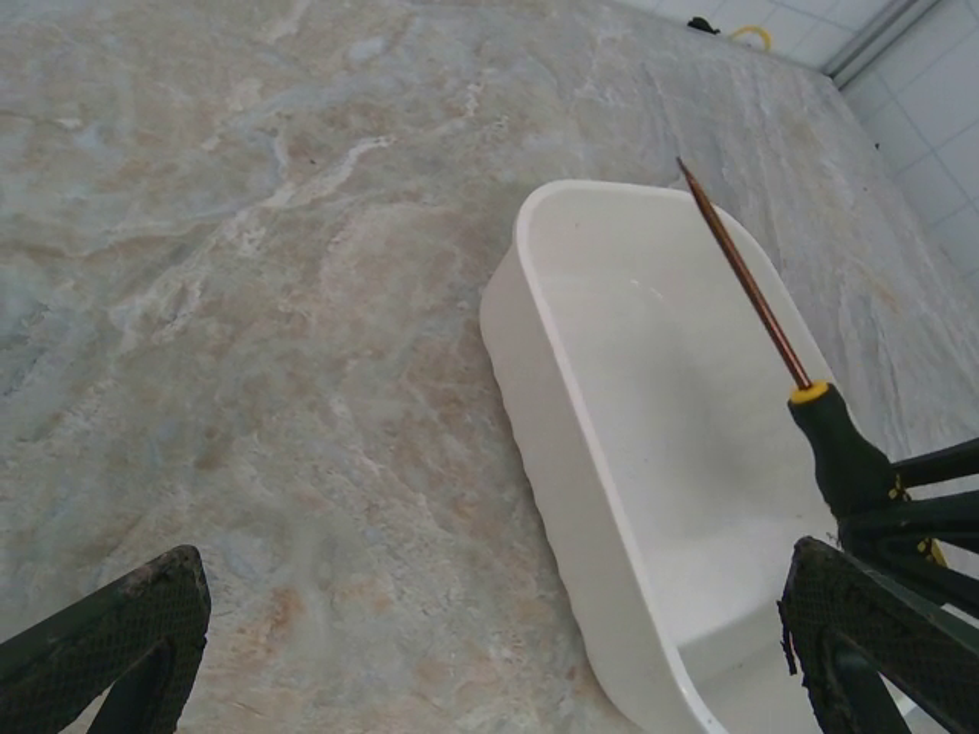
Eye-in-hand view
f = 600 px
- fingertip distance (the screwdriver): 17.6 centimetres
